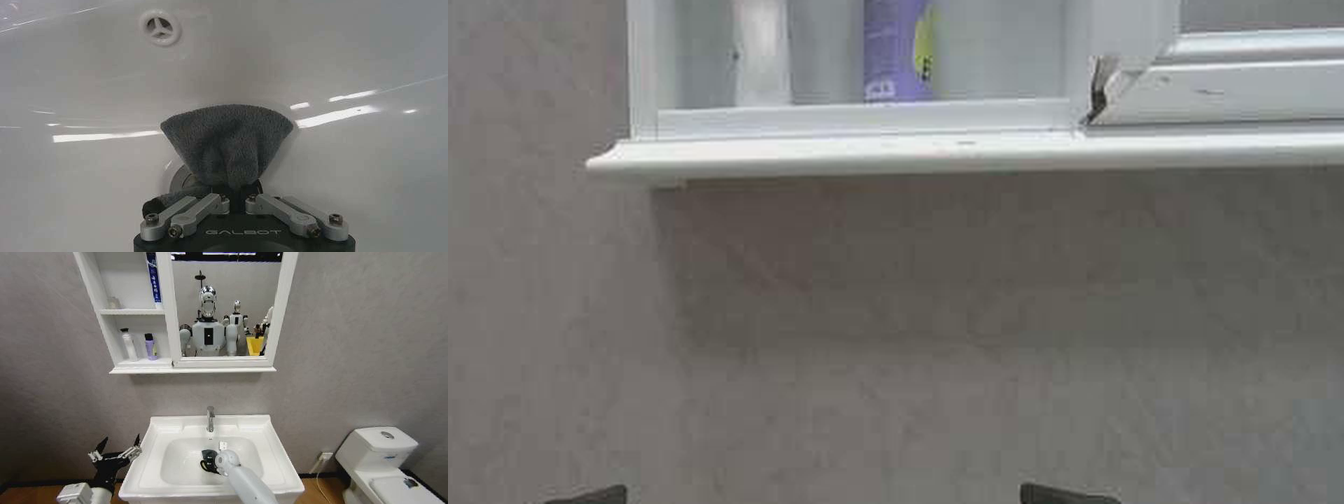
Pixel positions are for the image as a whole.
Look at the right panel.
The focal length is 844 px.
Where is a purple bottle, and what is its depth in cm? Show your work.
Pixel: (901, 16)
Opposite edges: (862, 13), (929, 13)
Span in pixels = 929 - 862 = 67 px
Actual span ≈ 4.4 cm
Depth = focal length × actual span / span in pixels = 844 × 4.4 / 67 = 55.4 cm
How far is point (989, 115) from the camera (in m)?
0.500
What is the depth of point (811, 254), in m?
0.625
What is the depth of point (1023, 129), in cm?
49.5
